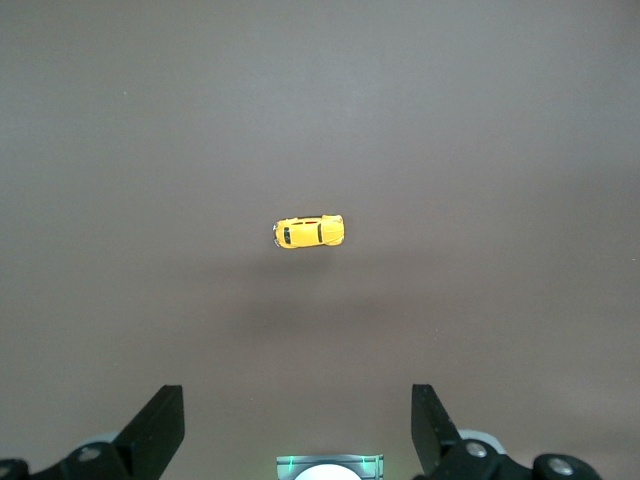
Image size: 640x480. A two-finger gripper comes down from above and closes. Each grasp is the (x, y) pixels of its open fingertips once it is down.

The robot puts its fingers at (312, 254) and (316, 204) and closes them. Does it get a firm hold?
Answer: Yes

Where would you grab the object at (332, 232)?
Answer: [[307, 211], [309, 249]]

